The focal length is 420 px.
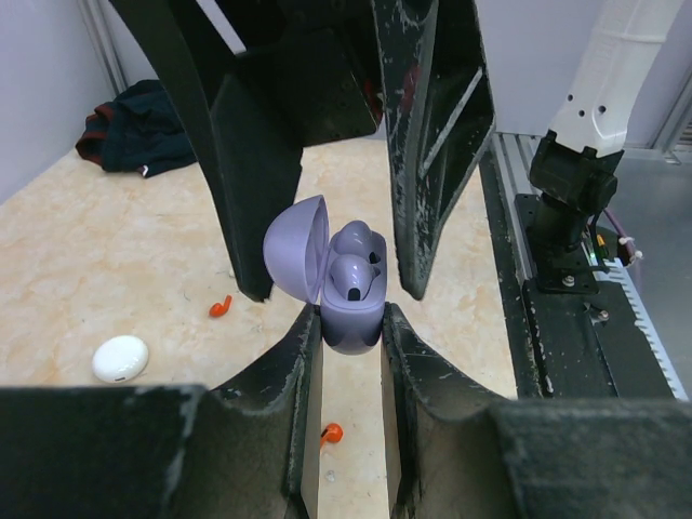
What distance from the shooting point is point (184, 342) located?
438 mm

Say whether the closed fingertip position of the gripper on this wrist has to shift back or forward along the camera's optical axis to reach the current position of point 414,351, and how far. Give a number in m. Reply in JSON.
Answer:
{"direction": "back", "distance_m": 0.046}

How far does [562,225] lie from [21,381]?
60.7 cm

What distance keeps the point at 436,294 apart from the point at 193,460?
466 millimetres

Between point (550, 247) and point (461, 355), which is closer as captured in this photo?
point (461, 355)

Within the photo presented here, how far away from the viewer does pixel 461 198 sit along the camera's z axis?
0.64 m

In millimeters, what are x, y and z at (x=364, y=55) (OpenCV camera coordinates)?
(5, -78, 160)

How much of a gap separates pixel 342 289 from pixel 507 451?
90 mm

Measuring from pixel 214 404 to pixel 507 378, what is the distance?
1.373 ft

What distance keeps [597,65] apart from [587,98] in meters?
0.03

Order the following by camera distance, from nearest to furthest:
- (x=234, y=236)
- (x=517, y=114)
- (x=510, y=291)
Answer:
(x=234, y=236) < (x=510, y=291) < (x=517, y=114)

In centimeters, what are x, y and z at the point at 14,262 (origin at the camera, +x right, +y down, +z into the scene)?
(-42.1, 0.2, 52.2)

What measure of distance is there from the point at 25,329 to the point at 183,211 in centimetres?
23.9

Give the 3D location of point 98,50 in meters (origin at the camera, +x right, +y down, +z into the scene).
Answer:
(-0.463, -0.385, 0.765)

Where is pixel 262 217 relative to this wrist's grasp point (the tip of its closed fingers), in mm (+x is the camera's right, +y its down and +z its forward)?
(-34, -35, 9)

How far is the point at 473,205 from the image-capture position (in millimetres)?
624

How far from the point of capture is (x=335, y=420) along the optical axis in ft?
1.24

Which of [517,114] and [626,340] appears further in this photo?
[517,114]

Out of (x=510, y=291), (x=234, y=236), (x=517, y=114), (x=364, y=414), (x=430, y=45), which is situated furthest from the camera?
(x=517, y=114)

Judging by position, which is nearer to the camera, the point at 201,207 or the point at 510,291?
the point at 510,291

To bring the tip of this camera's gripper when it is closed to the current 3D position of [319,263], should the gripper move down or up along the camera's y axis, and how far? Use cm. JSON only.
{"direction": "up", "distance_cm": 1.8}

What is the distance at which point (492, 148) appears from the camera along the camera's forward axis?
2.536ft

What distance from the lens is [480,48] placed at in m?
0.13

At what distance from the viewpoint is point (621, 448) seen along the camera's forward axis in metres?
0.03

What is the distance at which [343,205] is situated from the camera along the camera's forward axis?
0.62 meters

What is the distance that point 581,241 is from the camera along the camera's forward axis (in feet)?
1.78

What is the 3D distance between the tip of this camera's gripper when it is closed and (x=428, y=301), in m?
0.35
